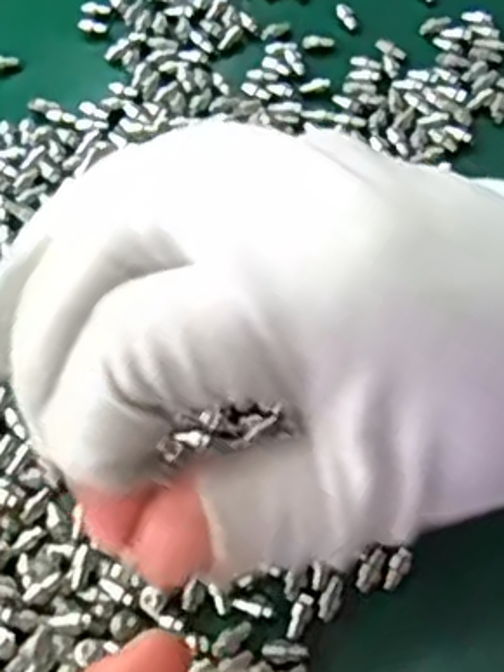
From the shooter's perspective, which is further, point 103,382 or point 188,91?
point 188,91

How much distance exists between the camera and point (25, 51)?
0.338m

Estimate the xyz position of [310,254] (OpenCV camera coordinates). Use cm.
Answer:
(1.0, -1.4, 17.3)

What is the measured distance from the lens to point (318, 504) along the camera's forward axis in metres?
0.187

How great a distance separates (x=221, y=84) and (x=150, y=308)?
16.8cm

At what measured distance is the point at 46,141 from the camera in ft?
1.034

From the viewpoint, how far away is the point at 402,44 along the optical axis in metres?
0.324

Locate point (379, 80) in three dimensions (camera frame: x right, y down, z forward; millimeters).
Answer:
(40, -80, 317)

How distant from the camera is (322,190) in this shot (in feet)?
0.603

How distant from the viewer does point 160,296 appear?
0.171 m

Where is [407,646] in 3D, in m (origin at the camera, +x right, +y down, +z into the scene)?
(0.037, 0.073, 0.255)

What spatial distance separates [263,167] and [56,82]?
0.159 metres

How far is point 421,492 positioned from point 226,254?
5.6 centimetres

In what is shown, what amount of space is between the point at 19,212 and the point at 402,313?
161 millimetres

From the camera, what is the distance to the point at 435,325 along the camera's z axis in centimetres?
17.7

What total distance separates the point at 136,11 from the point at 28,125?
0.188 ft

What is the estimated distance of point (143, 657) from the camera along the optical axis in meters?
0.193

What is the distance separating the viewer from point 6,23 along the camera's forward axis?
0.345 metres

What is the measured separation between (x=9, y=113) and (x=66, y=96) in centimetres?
1.9

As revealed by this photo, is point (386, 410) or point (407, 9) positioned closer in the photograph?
point (386, 410)
